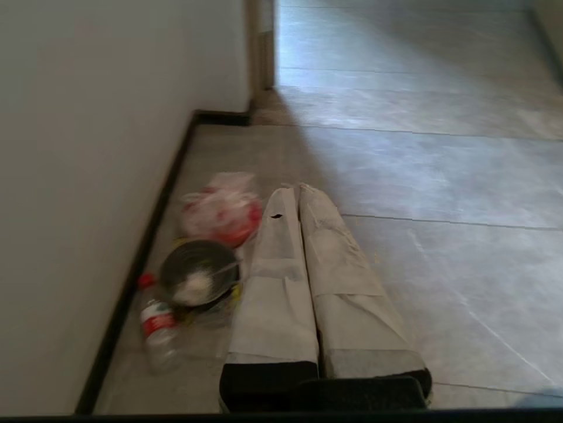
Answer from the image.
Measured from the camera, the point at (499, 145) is 121 cm away.
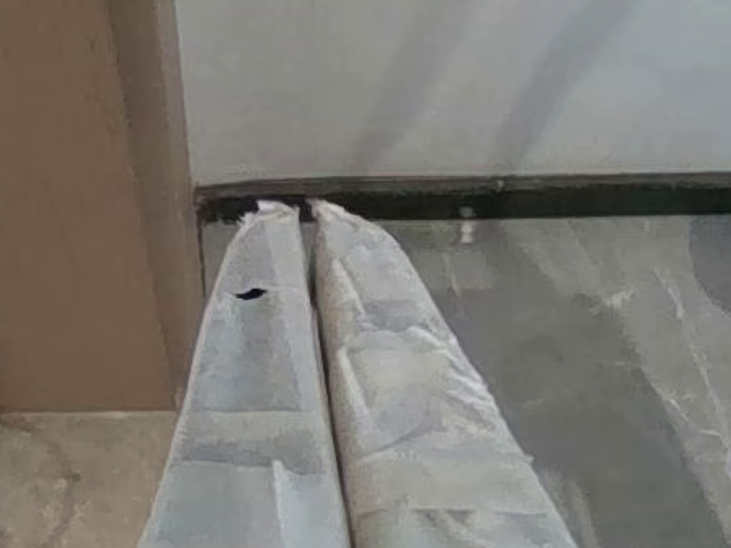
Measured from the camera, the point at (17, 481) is 69 cm away.
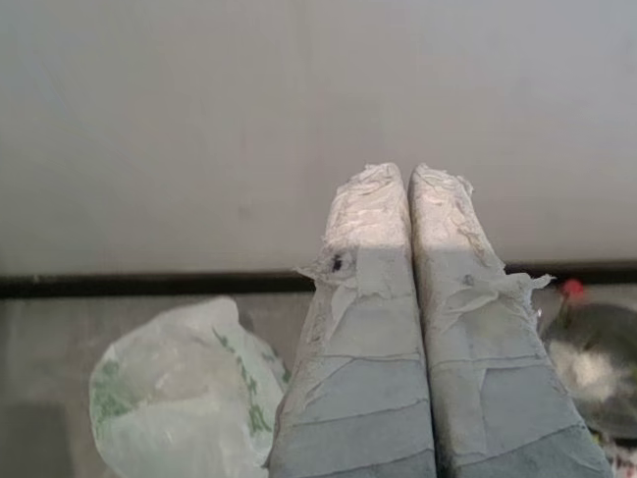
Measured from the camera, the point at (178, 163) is 70 cm away.
